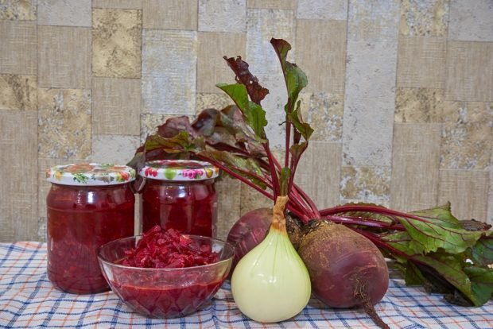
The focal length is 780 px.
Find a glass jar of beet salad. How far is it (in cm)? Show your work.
Position in the image: (86, 222)
Edge pixels: (68, 292), (100, 164)
Apparent size = √((100 − 68)² + (292 − 164)²) = 132 px
Actual size ≈ 12.6 cm
Depth = focal length × actual size / apparent size = 780 × 12.6 / 132 = 74.5 cm
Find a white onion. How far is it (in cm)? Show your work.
Position in the image: (271, 277)
Edge pixels: (265, 320), (282, 196)
Apparent size = √((282 − 265)² + (320 − 196)²) = 125 px
Actual size ≈ 11.2 cm
Depth = focal length × actual size / apparent size = 780 × 11.2 / 125 = 69.9 cm
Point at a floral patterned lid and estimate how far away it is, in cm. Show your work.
Position in the image: (90, 174)
Edge pixels: (46, 174), (134, 174)
Apparent size = 134 − 46 = 88 px
Actual size ≈ 8.4 cm
Depth = focal length × actual size / apparent size = 780 × 8.4 / 88 = 74.5 cm
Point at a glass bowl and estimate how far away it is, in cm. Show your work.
Position in the image: (164, 281)
Edge pixels: (104, 276), (223, 281)
Apparent size = √((223 − 104)² + (281 − 276)²) = 119 px
Actual size ≈ 10.7 cm
Depth = focal length × actual size / apparent size = 780 × 10.7 / 119 = 70.1 cm
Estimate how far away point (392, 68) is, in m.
0.906
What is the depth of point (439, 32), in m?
0.903
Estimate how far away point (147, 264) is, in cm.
70.2
